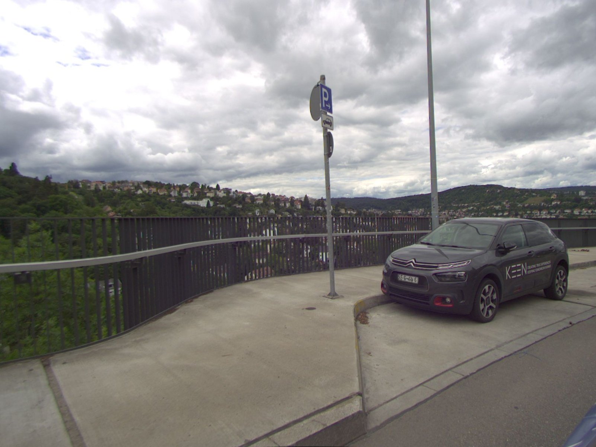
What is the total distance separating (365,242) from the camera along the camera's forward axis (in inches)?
393

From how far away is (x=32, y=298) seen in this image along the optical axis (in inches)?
324

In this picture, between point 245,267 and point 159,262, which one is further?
point 245,267

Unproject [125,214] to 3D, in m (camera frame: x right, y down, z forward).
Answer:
(-2.00, -0.10, 4.36)

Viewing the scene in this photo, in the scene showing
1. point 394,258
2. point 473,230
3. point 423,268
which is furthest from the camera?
point 473,230

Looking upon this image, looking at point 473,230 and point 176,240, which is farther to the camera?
point 473,230

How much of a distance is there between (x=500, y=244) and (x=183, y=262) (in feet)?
16.3

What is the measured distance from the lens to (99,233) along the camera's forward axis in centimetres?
401

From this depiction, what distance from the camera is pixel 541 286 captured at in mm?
6355

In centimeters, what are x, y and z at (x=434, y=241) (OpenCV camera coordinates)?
(242, 31, 648)

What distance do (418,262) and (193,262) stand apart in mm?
3631

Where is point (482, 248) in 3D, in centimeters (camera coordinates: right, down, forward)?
(286, 38, 564)

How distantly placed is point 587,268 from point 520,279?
280 inches

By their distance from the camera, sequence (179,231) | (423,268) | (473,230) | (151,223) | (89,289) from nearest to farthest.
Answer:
(151,223) → (423,268) → (179,231) → (473,230) → (89,289)

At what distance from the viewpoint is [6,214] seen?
11.3 feet

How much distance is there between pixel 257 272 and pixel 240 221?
1.16 metres

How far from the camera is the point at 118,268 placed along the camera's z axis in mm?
4225

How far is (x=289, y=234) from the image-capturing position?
833 cm

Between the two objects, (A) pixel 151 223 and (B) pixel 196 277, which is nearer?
(A) pixel 151 223

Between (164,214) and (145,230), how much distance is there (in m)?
0.62

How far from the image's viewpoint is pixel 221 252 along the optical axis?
6.96 metres

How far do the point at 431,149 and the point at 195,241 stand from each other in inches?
349

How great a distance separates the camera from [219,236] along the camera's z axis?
6.89 metres
